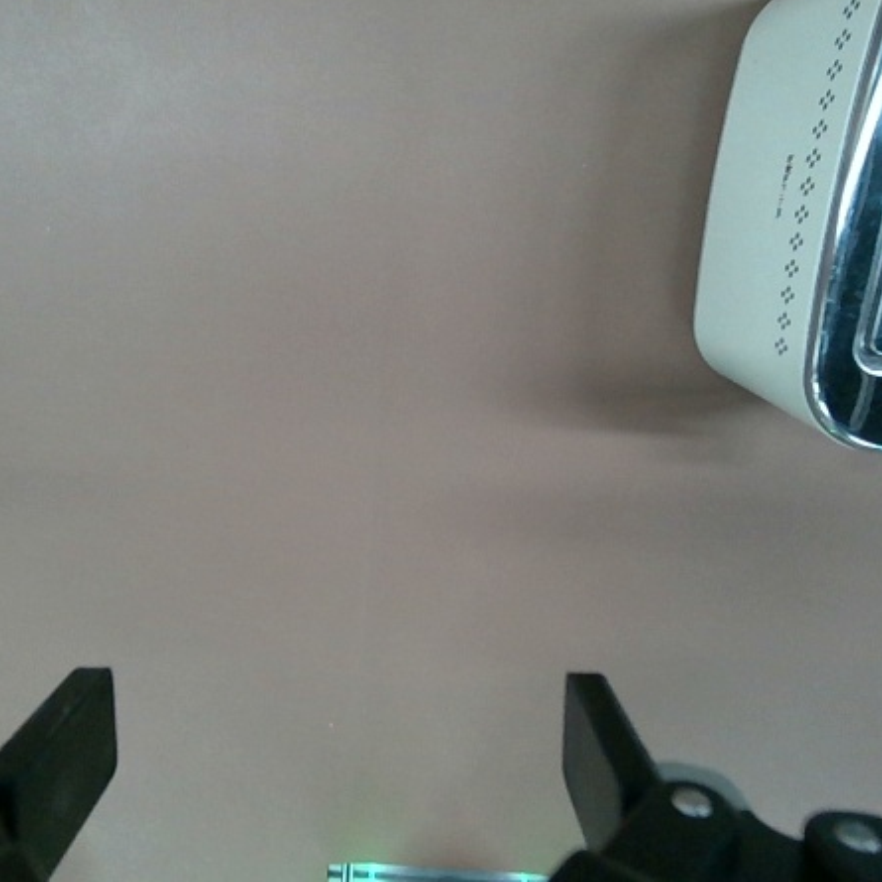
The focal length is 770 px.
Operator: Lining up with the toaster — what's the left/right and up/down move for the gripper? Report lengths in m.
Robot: Correction is 0.226 m right and 0.093 m up.
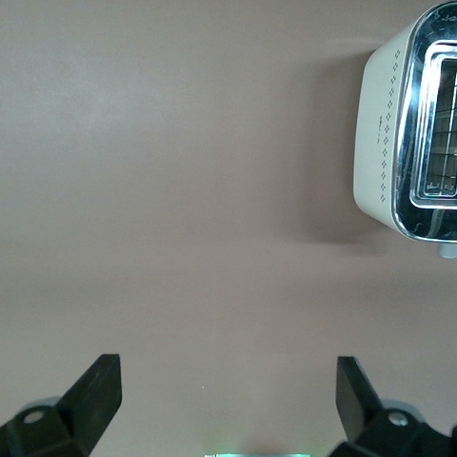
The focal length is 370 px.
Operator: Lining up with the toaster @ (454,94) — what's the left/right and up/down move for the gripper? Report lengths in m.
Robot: Correction is 0.227 m right and 0.178 m up.
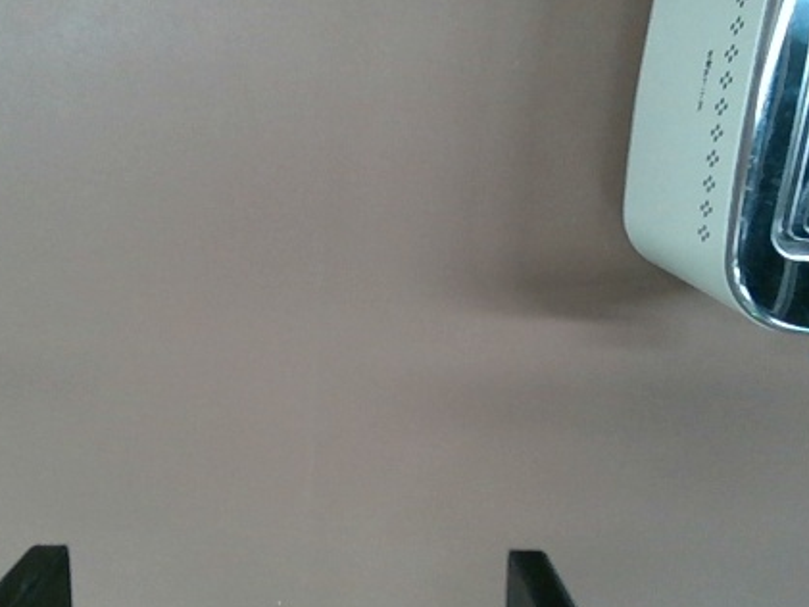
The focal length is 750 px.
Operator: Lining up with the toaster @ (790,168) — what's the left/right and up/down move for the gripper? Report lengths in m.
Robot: Correction is 0.227 m right and 0.098 m up.
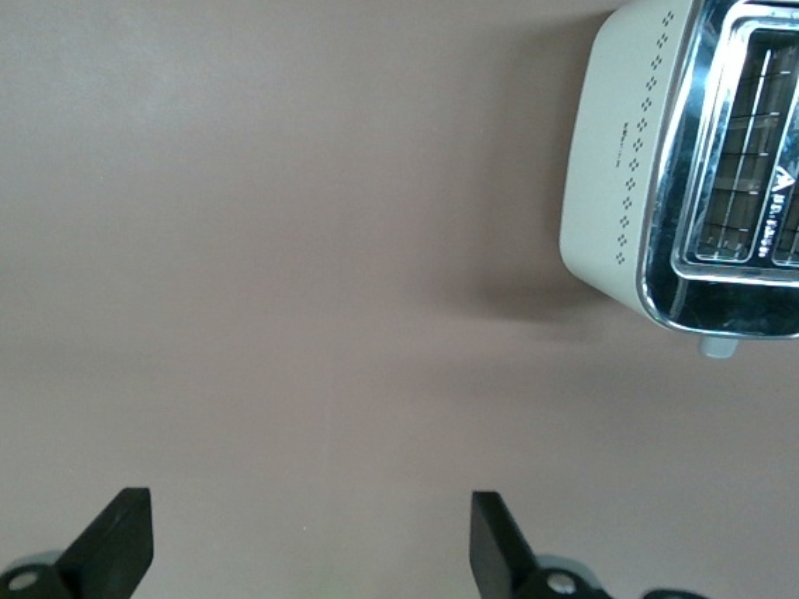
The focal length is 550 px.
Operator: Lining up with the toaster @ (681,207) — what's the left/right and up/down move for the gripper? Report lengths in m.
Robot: Correction is 0.225 m right and 0.100 m up.
